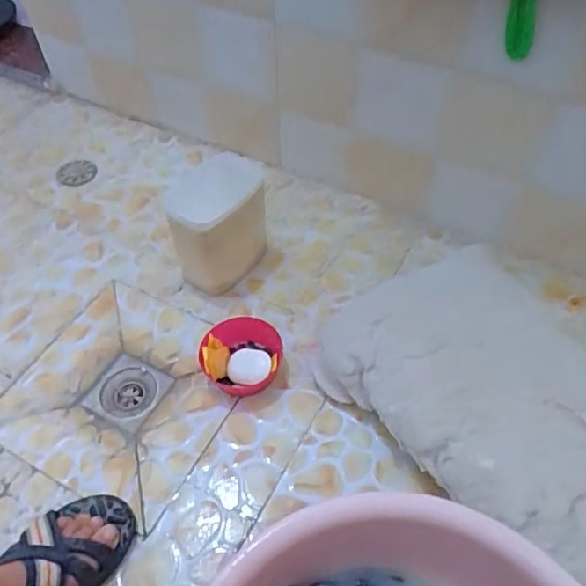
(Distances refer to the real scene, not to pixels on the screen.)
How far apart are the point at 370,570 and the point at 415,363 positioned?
24.3cm

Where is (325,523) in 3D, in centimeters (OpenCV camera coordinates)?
(3.1, 21.8, 50.5)

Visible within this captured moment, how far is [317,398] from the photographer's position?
0.746 m

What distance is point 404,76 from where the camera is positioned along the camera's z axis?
832mm

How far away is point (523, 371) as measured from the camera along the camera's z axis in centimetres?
65.8

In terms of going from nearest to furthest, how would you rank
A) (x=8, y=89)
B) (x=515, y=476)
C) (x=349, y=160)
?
1. (x=515, y=476)
2. (x=349, y=160)
3. (x=8, y=89)

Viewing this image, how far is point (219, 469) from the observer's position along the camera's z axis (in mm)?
694

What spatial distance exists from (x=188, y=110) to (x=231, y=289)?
0.447m

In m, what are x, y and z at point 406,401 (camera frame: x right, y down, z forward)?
(0.140, 0.134, 0.660)

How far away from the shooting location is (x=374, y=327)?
0.726m

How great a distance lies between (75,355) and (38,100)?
2.217 feet

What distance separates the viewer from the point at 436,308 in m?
0.736

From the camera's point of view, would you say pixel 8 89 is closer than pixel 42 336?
No

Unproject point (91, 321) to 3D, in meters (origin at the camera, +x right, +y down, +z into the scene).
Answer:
(-0.314, 0.045, 0.838)

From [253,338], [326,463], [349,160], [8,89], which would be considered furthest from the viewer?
[8,89]

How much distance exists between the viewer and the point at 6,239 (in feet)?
3.092

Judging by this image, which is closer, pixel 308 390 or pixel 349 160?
pixel 308 390

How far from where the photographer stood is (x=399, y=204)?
95.4 centimetres

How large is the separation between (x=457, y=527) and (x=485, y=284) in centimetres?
38.4

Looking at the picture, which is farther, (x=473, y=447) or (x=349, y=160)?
(x=349, y=160)

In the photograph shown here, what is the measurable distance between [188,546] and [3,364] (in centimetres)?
38.3

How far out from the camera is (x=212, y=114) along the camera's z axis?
1.068 m

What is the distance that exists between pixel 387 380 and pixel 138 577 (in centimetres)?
37.1
